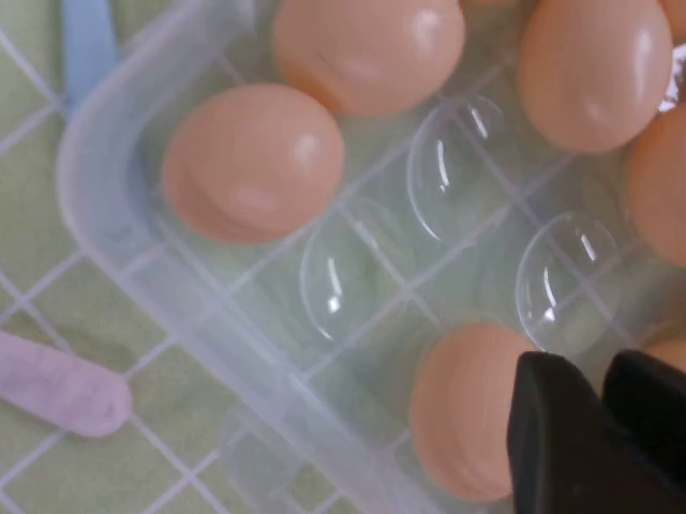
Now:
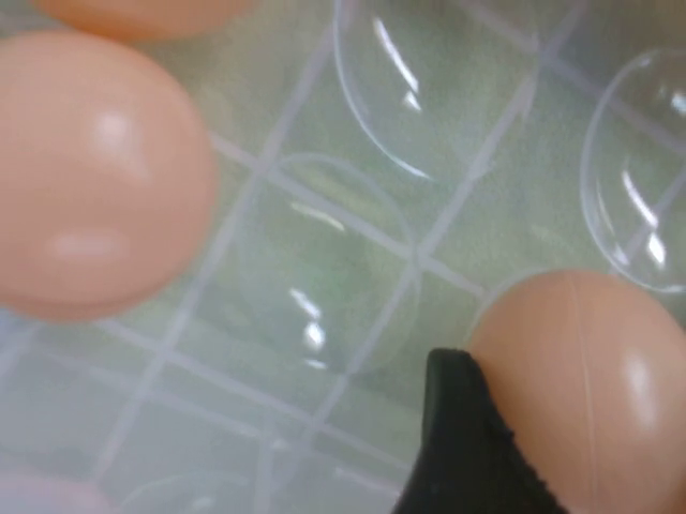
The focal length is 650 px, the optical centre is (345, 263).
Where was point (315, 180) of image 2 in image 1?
[366, 219]
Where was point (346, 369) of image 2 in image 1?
[339, 347]
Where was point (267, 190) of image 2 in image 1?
[335, 215]
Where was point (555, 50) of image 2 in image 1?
[524, 196]
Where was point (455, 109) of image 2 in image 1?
[459, 208]
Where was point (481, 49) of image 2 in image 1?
[485, 180]
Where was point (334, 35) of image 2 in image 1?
[408, 142]
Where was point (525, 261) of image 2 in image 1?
[470, 313]
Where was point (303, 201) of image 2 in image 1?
[354, 229]
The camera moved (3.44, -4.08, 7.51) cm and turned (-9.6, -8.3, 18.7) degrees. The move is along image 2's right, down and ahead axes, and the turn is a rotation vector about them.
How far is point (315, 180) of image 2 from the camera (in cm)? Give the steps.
Same point in image 1: (366, 219)
Lens distortion: small
Corrected for the turn = (366, 219) rotated by (9.6, 8.3, -18.7) degrees = (428, 87)
Disparity in x = 428 - 315 = 113 px
Pixels from centre = 428 - 345 = 83 px
Depth = (focal length * move right - pixels from centre * move ahead) / disparity = (650 * 3.44 - 83 * 7.51) / 113 = (2236 - 623.33) / 113 = 1612.67 / 113 = 14.3 cm
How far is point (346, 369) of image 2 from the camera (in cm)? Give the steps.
Same point in image 1: (339, 347)
Lens distortion: small
Corrected for the turn = (339, 347) rotated by (9.6, 8.3, -18.7) degrees = (442, 222)
Disparity in y = 222 - 369 = -147 px
Pixels from centre = 222 - 263 = -41 px
Depth = (focal length * move down - pixels from centre * move ahead) / disparity = (650 * (-4.08) - (-41) * 7.51) / (-147) = (-2652 - (-307.91)) / (-147) = -2344.09 / (-147) = 15.9 cm
